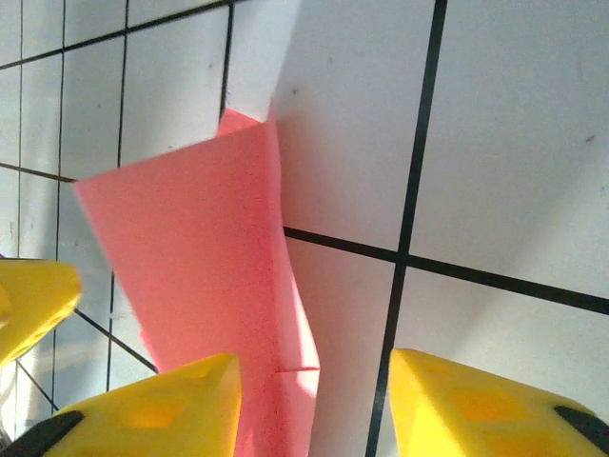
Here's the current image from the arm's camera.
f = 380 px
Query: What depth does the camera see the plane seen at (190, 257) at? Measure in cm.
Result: From where the picture was taken, the plane seen at (190, 257) is about 13.1 centimetres away.
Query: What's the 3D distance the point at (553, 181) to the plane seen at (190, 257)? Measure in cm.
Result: The vector from the point at (553, 181) to the plane seen at (190, 257) has a length of 11.3 centimetres.
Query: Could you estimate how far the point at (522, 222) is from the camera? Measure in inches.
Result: From the viewpoint of this photo, the point at (522, 222) is 4.1 inches away.
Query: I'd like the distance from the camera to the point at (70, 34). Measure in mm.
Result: From the viewpoint of this photo, the point at (70, 34) is 282 millimetres away.
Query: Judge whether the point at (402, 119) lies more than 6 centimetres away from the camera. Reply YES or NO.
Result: YES.
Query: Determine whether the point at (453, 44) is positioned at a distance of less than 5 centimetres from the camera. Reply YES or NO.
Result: NO.
